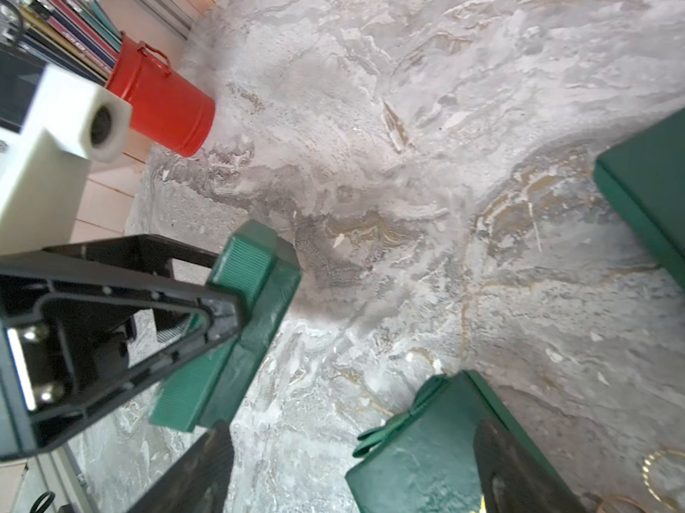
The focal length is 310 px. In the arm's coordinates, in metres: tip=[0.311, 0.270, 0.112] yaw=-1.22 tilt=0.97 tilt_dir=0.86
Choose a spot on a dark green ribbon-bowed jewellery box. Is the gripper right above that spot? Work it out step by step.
Dark green ribbon-bowed jewellery box: pixel (412, 467)
Spot straight below the gripper: (437, 418)
Gap right in the picture ≈ -0.014 m
Gap up in the picture ≈ -0.020 m
Picture right, in the arm's axes = (cos(yaw), sin(yaw)) = (cos(-1.22), sin(-1.22)) = (0.344, -0.939)
Picture up, in the arm's axes = (-sin(yaw), cos(yaw)) = (0.939, 0.344)
Move = gap right × picture right + gap up × picture up = -0.014 × (0.344, -0.939) + (-0.020) × (0.939, 0.344) = (-0.024, 0.006) m
Goal = tip + move = (0.311, 0.270) + (-0.024, 0.006) = (0.287, 0.276) m
Distance to move = √((-0.024)² + 0.006²) = 0.025 m
Lined up (within 0.02 m)? 0.025 ≥ 0.02, so no
